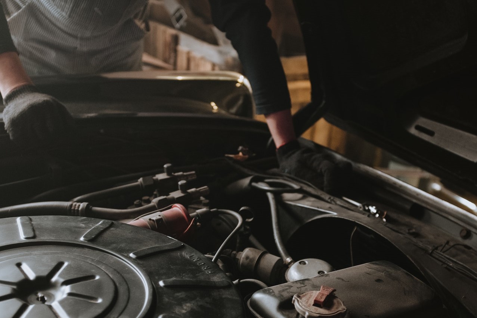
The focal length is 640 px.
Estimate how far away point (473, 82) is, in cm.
133.5
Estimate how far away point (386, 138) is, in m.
1.539
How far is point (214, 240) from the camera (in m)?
1.253
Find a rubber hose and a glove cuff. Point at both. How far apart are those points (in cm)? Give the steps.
Rubber hose: pixel (277, 231), depth ≈ 122.8 cm
Glove cuff: pixel (19, 93), depth ≈ 132.8 cm
Offset in the image plane ≈ 59.9 cm
Depth offset = 132.8 − 122.8 = 10.0 cm
Distance = √(offset in the image plane² + depth offset²) = √(59.9² + 10.0²) = 60.7 cm
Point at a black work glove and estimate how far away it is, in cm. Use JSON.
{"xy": [315, 167], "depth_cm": 145.1}
